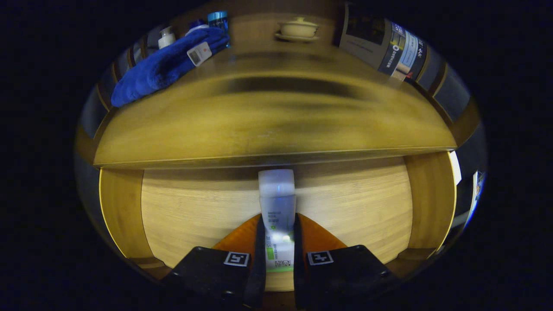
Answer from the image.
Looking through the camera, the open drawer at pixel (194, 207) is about 6.1 inches away.
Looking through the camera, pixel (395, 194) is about 6.3 inches away.
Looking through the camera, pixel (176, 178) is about 6.6 inches away.
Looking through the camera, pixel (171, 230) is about 5.5 inches away.
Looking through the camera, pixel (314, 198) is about 6.2 inches away.
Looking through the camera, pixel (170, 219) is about 5.7 inches away.
